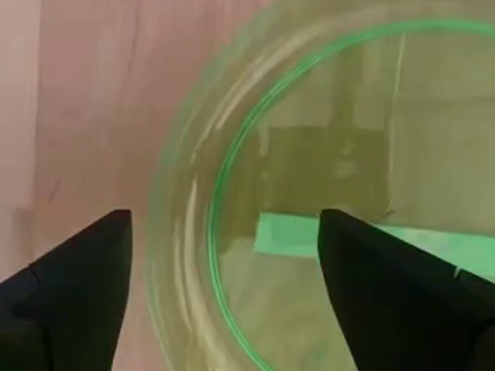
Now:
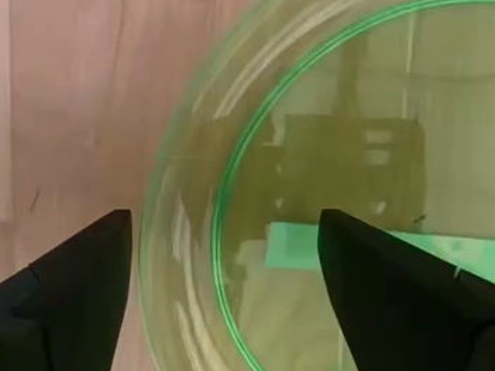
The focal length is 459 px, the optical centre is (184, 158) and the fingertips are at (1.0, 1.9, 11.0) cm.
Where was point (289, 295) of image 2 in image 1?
[278, 279]
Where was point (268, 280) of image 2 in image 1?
[258, 263]
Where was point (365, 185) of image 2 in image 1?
[341, 183]
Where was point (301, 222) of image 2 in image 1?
[287, 212]
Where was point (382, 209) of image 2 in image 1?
[356, 204]
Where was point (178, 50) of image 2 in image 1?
[182, 64]
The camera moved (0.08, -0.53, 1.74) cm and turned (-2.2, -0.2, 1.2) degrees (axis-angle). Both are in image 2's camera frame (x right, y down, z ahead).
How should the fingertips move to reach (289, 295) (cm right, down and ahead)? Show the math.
Match in image 1: (278, 279)
Lens distortion: small
Without the rotation = (278, 279) rotated by (2.2, 0.2, -1.2) degrees = (281, 258)
Parallax in y = 258 - 295 = -37 px
Pixels from centre = 258 - 158 = 100 px
Depth = (focal length · move down - pixels from centre · move ahead) / parallax = (459 · (-0.53) - 100 · 1.74) / (-37) = (-243.27 - 174) / (-37) = -417.27 / (-37) = 11.3 cm
Right of the camera = (x - centre x) · depth / focal length = (289 - 184) · 11.3 / 459 = 2.6 cm
Down from the camera = (y - centre y) · depth / focal length = (295 - 158) · 11.3 / 459 = 3.4 cm
Offset = (right, down, depth) - fingertips = (2.6, 3.4, 11.3) - (1.0, 1.9, 11.0) = (1.6, 1.5, 0.3) cm
Is that point where the fingertips would close? maybe
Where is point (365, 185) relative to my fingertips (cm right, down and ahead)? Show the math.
Match in image 1: (341, 183)
Lens distortion: small
Without the rotation = (341, 183) rotated by (2.2, 0.2, -1.2) degrees = (343, 162)
Parallax in y = 162 - 185 = -23 px
Pixels from centre = 162 - 158 = 4 px
Depth = (focal length · move down - pixels from centre · move ahead) / parallax = (459 · (-0.53) - 4 · 1.74) / (-23) = (-243.27 - 6.96) / (-23) = -250.23 / (-23) = 10.9 cm
Right of the camera = (x - centre x) · depth / focal length = (365 - 184) · 10.9 / 459 = 4.3 cm
Down from the camera = (y - centre y) · depth / focal length = (185 - 158) · 10.9 / 459 = 0.6 cm
Offset = (right, down, depth) - fingertips = (4.3, 0.6, 10.9) - (1.0, 1.9, 11.0) = (3.3, -1.3, -0.1) cm
Is that point where the fingertips would close? maybe
